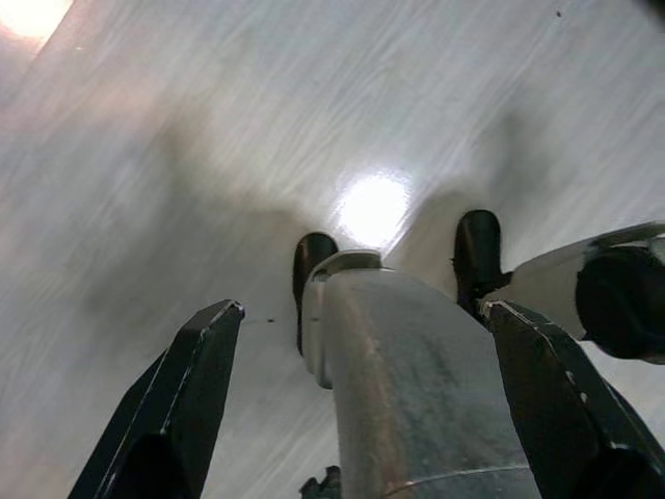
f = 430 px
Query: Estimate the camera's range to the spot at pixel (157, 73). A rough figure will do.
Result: It's 56 cm away.
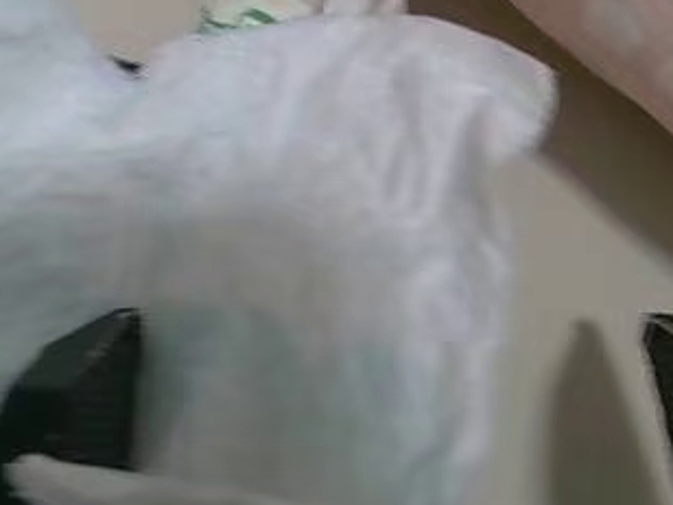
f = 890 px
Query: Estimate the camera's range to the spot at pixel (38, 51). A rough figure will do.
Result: It's 11 cm away.
